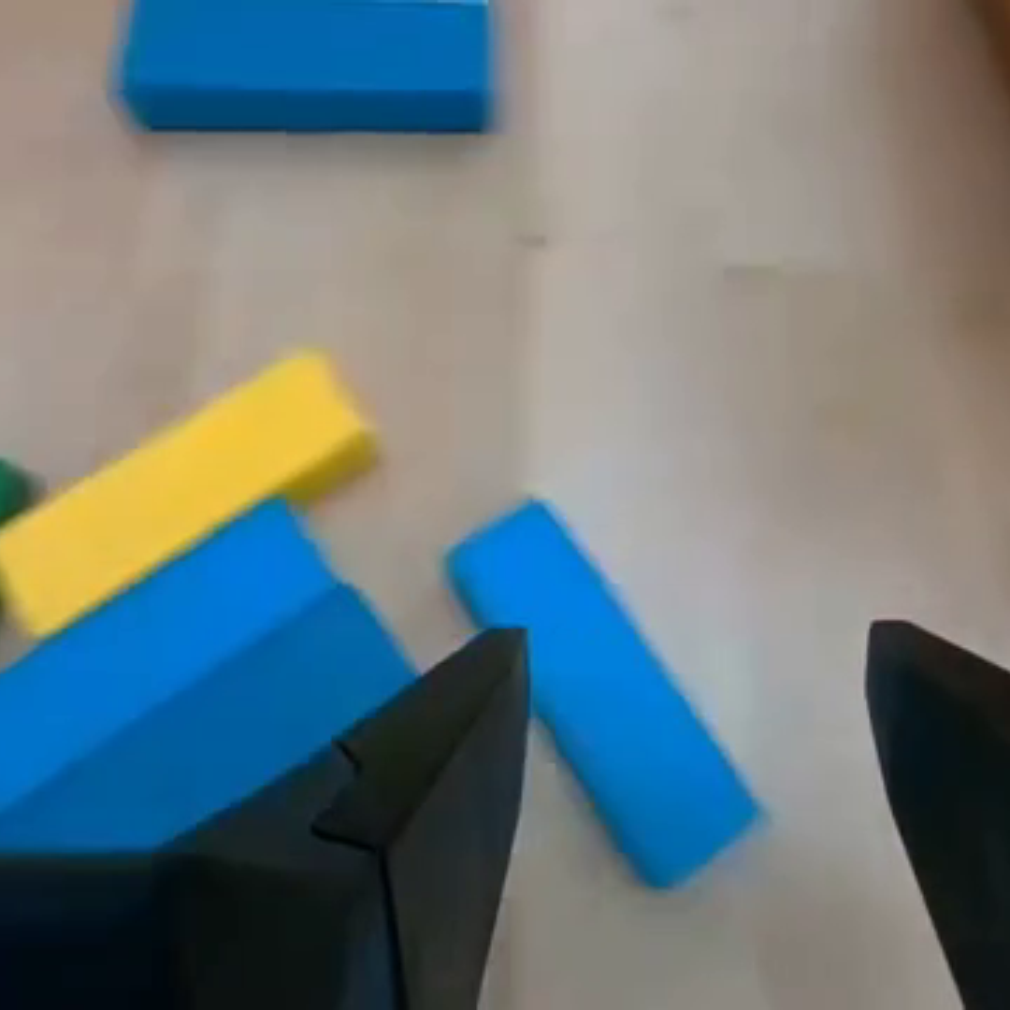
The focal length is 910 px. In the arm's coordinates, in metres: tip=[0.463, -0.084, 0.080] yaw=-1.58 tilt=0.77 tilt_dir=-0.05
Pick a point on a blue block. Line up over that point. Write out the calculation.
Blue block: at (601, 691)
Spot straight below the gripper: (651, 749)
Gap right in the image ≈ -0.009 m
Gap up in the image ≈ 0.010 m
Image right, in the arm's axes = (cos(yaw), sin(yaw)) = (cos(-1.58), sin(-1.58)) = (-0.009, -1.000)
Image up, in the arm's axes = (-sin(yaw), cos(yaw)) = (1.000, -0.009)
Move = gap right · image right + gap up · image up = -0.009 · (-0.009, -1.000) + 0.010 · (1.000, -0.009) = (0.010, 0.009) m
New position = tip + move = (0.463, -0.084) + (0.010, 0.009) = (0.473, -0.075) m
Length of the move = √(0.010² + 0.009²) = 0.013 m
Lined up before the move (within 0.02 m)? 0.013 < 0.02, so yes
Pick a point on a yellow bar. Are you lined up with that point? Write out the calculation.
Yellow bar: at (178, 483)
Spot straight below the gripper: (651, 749)
Gap right in the image ≈ -0.094 m
Gap up in the image ≈ 0.050 m
Image right, in the arm's axes = (cos(yaw), sin(yaw)) = (cos(-1.58), sin(-1.58)) = (-0.009, -1.000)
Image up, in the arm's axes = (-sin(yaw), cos(yaw)) = (1.000, -0.009)
Move = gap right · image right + gap up · image up = -0.094 · (-0.009, -1.000) + 0.050 · (1.000, -0.009) = (0.051, 0.094) m
New position = tip + move = (0.463, -0.084) + (0.051, 0.094) = (0.514, 0.010) m
Length of the move = √(0.051² + 0.094²) = 0.107 m
Lined up (within 0.02 m)? 0.107 ≥ 0.02, so no
